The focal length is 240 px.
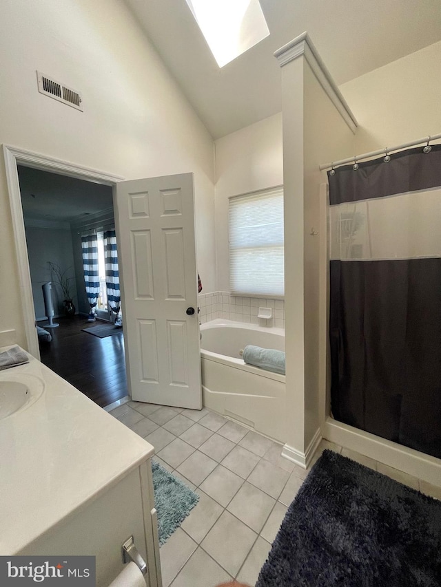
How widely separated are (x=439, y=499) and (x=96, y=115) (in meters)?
3.39

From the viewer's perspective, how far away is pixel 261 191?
8.88ft

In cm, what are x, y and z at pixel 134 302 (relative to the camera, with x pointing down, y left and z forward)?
(8, 79, 220)

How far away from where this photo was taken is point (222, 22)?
2.01 m

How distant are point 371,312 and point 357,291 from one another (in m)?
0.15

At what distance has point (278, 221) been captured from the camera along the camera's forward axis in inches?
104

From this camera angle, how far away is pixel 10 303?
1545mm

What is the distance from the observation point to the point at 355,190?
1.44m

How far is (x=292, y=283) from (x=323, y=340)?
22.0 inches

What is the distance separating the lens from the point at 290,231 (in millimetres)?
1418

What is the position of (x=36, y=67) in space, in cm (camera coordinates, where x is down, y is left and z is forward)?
(-148, 121, 156)

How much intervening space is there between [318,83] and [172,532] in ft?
8.51

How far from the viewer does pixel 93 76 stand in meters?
1.84

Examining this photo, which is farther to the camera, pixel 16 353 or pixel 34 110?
pixel 34 110

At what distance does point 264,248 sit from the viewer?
276 cm

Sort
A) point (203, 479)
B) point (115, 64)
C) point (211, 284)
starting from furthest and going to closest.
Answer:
point (211, 284) → point (115, 64) → point (203, 479)

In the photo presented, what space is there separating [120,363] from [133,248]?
189cm

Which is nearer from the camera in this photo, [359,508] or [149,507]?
[149,507]

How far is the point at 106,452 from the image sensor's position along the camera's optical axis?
0.64 meters

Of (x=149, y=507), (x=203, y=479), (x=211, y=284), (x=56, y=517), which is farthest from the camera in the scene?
(x=211, y=284)

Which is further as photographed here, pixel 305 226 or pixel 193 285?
pixel 193 285

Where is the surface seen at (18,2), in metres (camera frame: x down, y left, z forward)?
(-1.80, 1.25, 1.47)

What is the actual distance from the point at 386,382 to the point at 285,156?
1.49 meters
